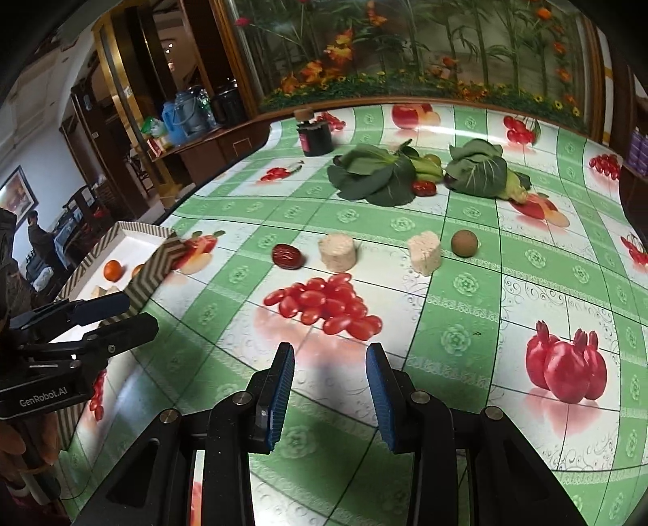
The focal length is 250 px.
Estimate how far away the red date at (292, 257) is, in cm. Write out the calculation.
Actual size: about 3.0 cm
Opposite edges: (271, 253), (305, 260)
Apparent size = sqrt((305 - 271)^2 + (260 - 253)^2) = 35 px
Distance = focal length * actual size / apparent size = 250 * 3.0 / 35 = 21.4 cm
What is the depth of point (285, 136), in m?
0.506
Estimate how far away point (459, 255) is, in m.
0.183
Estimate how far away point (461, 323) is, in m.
0.151
